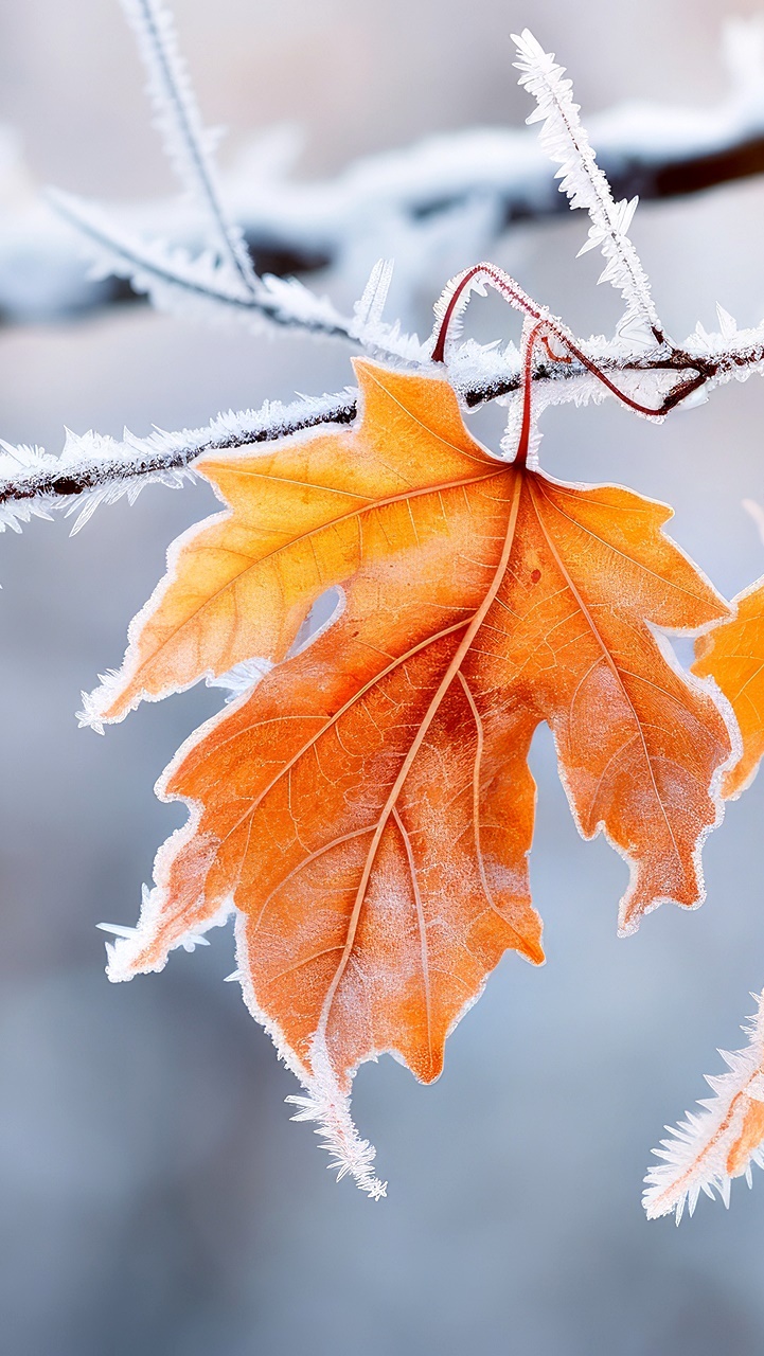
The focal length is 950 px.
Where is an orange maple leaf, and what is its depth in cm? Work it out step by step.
Position in the image: (411, 727)
Endpoints: (303, 1113), (499, 463)
Size in the image = sqrt((499 - 303)^2 + (1113 - 463)^2) = 679 px
Actual size ≈ 8.0 cm
Distance from the camera = focal length * actual size / size in the image = 950 * 8.0 / 679 = 11.2 cm
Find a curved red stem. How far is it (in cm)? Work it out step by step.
Position in the image: (530, 313)
Endpoints: (456, 285), (660, 410)
Size in the image = sqrt((660 - 456)^2 + (410 - 285)^2) = 239 px
Actual size ≈ 2.6 cm
Distance from the camera = focal length * actual size / size in the image = 950 * 2.6 / 239 = 10.3 cm
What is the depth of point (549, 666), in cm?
11.6
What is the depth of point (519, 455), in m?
0.110
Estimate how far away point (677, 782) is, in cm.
11.2
